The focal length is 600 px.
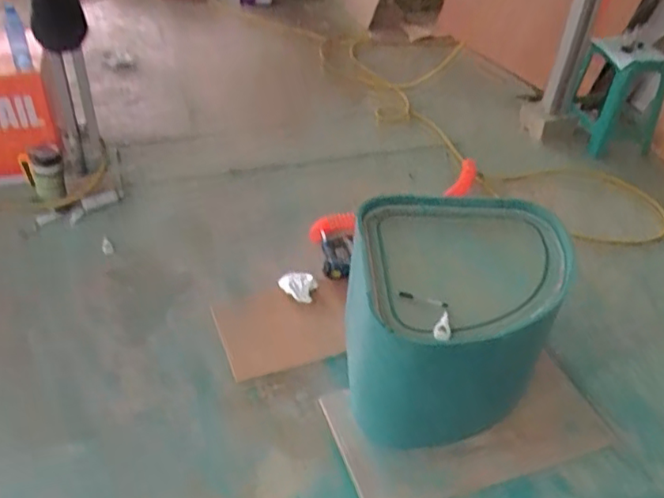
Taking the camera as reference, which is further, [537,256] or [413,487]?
[537,256]

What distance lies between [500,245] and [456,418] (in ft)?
1.578

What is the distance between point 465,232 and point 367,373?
0.475 m

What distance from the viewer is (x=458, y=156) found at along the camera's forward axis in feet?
7.952

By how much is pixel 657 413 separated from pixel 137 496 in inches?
55.17

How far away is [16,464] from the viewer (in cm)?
150.3

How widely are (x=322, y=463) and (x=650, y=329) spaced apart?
46.31 inches

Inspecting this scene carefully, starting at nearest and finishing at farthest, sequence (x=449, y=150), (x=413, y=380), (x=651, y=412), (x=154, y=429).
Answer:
(x=413, y=380)
(x=154, y=429)
(x=651, y=412)
(x=449, y=150)

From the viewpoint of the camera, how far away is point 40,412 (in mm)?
1699

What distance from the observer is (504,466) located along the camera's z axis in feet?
4.984

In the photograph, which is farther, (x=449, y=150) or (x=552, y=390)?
(x=449, y=150)

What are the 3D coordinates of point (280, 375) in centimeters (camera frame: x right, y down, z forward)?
(-14.5, 35.2, 168.7)

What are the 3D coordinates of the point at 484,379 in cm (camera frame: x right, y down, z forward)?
(36.0, 30.7, 142.9)

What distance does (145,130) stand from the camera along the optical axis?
8.643 ft

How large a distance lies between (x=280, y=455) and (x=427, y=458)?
36.8 centimetres

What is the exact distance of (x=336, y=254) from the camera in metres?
2.068

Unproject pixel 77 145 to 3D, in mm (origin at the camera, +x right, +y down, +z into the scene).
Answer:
(-898, -366, 2130)

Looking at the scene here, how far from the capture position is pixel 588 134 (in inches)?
103.53

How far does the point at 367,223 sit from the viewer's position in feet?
5.477

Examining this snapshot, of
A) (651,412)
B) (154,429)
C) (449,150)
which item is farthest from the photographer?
(449,150)

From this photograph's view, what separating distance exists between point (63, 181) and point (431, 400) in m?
1.683

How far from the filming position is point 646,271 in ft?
7.054

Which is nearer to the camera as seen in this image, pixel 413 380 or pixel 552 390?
pixel 413 380
